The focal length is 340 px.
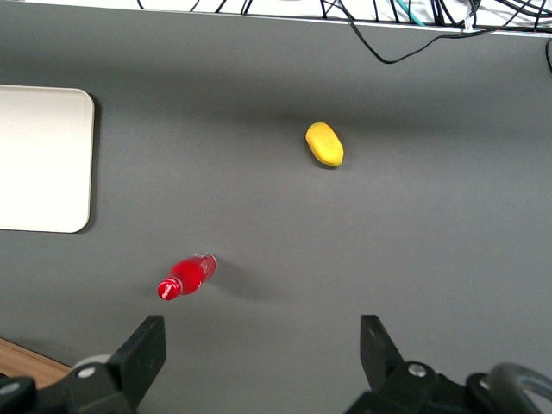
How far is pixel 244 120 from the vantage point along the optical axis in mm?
628

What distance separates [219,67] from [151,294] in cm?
44.2

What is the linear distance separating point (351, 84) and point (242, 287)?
0.424m

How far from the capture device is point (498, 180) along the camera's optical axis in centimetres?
62.4

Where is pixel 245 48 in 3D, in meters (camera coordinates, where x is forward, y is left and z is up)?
(0.624, 0.065, 0.283)

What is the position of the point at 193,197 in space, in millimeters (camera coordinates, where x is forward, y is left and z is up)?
(635, 163, 14)

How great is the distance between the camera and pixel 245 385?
0.656 meters

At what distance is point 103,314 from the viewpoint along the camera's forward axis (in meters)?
0.655

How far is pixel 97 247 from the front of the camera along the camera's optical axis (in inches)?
25.40

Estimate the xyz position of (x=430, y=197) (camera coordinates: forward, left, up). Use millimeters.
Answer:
(624, -272, 12)

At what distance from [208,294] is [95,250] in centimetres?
22.7

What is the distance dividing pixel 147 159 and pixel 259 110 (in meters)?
0.226

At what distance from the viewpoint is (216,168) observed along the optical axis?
2.074ft

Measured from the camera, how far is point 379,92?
0.623 m

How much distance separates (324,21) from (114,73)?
1.298 ft

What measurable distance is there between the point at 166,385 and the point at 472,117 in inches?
29.91

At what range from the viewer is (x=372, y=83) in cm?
62.3

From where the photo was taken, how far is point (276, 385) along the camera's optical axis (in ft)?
2.146
